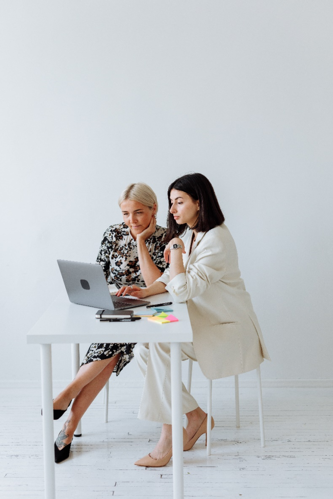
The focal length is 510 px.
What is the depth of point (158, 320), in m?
1.854
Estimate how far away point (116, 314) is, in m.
1.907
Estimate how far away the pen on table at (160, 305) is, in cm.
212.3
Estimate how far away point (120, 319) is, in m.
1.864
